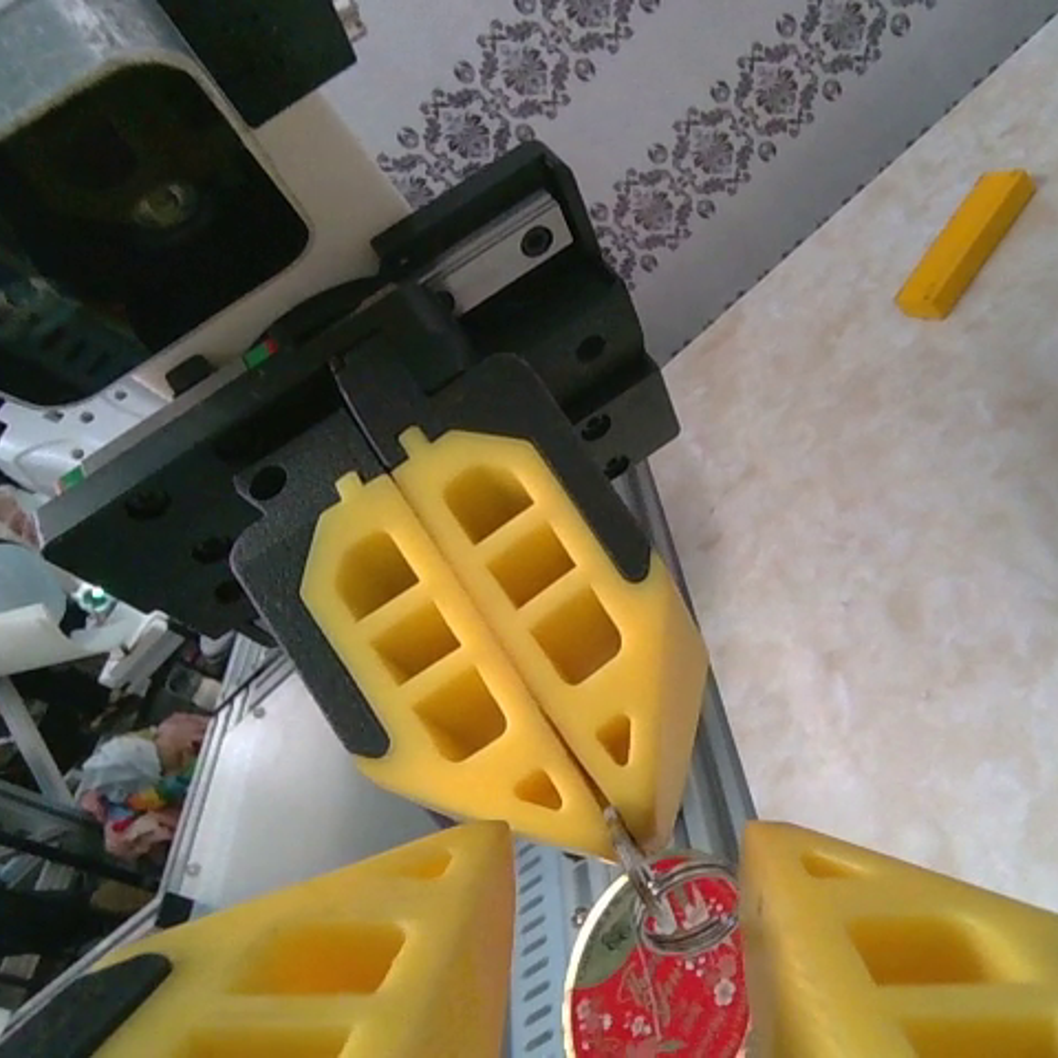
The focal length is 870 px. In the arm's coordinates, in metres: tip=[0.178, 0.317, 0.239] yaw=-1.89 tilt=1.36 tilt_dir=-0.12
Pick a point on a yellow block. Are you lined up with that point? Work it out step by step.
Yellow block: at (968, 245)
Where the gripper would land if lowered straight down: below the picture
Error right in the picture ≈ 0.068 m
Error up in the picture ≈ 0.397 m
Picture right, in the arm's axes = (cos(yaw), sin(yaw)) = (cos(-1.89), sin(-1.89)) = (-0.314, -0.949)
Picture up, in the arm's axes = (-sin(yaw), cos(yaw)) = (0.949, -0.314)
Move = error right × picture right + error up × picture up = 0.068 × (-0.314, -0.949) + 0.397 × (0.949, -0.314) = (0.355, -0.189) m
Goal = tip + move = (0.178, 0.317) + (0.355, -0.189) = (0.533, 0.128) m
Length of the move = √(0.355² + (-0.189)²) = 0.402 m
Lined up (within 0.02 m)? 0.402 ≥ 0.02, so no
